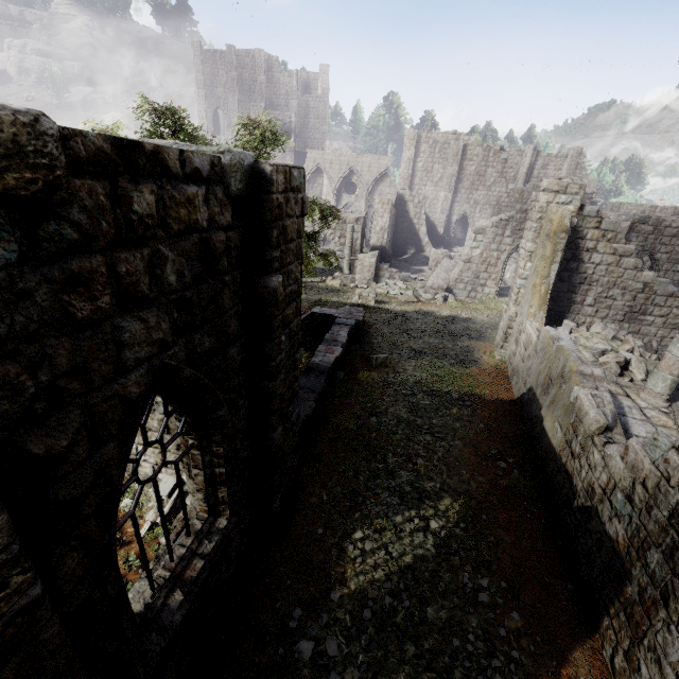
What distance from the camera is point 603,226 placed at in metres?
12.5

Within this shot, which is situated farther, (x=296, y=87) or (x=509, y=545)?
(x=296, y=87)

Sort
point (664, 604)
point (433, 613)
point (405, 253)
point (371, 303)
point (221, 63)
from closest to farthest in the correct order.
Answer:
1. point (664, 604)
2. point (433, 613)
3. point (371, 303)
4. point (405, 253)
5. point (221, 63)

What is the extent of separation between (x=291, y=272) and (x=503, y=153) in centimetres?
4055

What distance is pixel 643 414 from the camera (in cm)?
899

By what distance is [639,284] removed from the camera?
13.0 metres

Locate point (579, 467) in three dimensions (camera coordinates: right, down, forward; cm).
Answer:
(492, 262, 695)

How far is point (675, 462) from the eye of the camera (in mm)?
4660

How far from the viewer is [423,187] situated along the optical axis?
1556 inches

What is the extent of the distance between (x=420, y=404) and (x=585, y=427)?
16.6ft

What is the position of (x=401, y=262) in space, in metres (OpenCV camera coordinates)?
(5.74, -7.12, 31.42)

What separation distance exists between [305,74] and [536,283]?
219ft

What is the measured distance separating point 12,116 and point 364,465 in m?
8.37

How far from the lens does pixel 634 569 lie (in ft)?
16.4

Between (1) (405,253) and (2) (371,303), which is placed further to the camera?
(1) (405,253)

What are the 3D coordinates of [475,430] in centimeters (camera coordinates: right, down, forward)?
(414, 275, 1030)

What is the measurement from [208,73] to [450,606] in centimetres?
6806

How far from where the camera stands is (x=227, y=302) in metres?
4.11

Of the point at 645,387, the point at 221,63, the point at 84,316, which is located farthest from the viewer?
the point at 221,63

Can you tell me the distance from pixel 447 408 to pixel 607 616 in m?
6.30

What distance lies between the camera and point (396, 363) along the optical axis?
14156 millimetres

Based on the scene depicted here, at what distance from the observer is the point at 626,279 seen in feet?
42.8

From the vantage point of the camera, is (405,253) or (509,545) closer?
(509,545)
